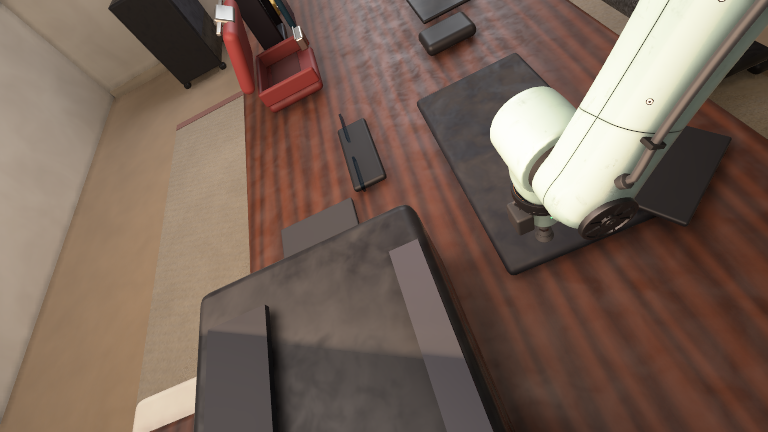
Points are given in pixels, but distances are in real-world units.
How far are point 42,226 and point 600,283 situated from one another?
3.304 m

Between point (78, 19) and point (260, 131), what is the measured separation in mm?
3395

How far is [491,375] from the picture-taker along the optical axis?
529 millimetres

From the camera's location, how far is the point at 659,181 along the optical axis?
579 mm

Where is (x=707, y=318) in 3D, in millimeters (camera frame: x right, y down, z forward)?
(428, 136, 492)

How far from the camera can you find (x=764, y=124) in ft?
4.342

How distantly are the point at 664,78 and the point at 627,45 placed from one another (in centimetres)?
3.3

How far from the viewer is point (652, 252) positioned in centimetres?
55.8

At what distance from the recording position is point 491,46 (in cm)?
94.0

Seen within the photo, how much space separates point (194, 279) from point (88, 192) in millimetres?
1687

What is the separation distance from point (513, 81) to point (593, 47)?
190mm

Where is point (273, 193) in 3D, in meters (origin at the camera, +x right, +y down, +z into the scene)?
(-0.279, -0.057, 0.941)

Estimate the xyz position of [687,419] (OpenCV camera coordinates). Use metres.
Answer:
(0.365, 0.245, 0.448)

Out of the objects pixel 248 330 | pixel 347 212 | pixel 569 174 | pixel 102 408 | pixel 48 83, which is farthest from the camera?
pixel 48 83

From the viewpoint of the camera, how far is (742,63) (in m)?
1.382

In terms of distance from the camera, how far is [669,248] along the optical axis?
0.552 m

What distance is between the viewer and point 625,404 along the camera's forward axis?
476 millimetres

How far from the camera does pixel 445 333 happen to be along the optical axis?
0.394 meters

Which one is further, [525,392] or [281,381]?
[525,392]

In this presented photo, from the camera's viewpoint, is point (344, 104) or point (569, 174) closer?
point (569, 174)

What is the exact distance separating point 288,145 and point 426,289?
0.729 m

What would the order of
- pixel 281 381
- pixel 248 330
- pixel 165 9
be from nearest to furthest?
1. pixel 281 381
2. pixel 248 330
3. pixel 165 9

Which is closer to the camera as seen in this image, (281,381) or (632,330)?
(281,381)
